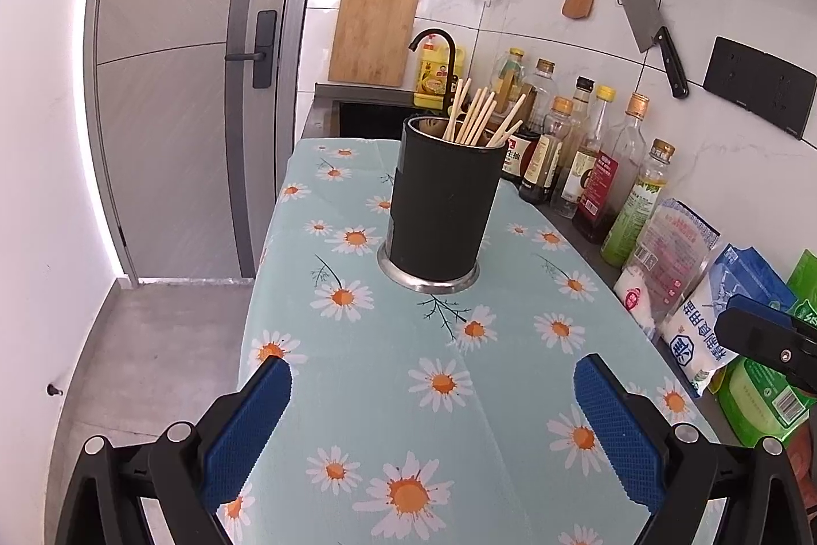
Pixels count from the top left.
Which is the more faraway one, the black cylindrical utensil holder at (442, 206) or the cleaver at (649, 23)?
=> The cleaver
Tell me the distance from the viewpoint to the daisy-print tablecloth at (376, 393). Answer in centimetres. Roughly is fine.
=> Approx. 27 cm
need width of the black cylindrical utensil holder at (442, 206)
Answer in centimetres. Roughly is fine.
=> Approx. 10 cm
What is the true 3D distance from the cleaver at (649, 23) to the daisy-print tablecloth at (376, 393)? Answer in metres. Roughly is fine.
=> Approx. 0.65 m
